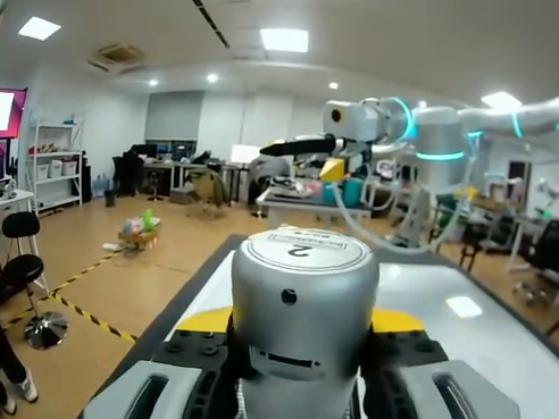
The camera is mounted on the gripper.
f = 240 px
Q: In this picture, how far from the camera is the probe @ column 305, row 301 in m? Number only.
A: 0.06
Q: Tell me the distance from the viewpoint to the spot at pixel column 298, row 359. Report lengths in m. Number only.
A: 0.06
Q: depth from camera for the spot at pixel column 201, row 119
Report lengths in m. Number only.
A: 4.72
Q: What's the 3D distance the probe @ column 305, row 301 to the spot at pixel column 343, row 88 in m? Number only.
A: 4.76
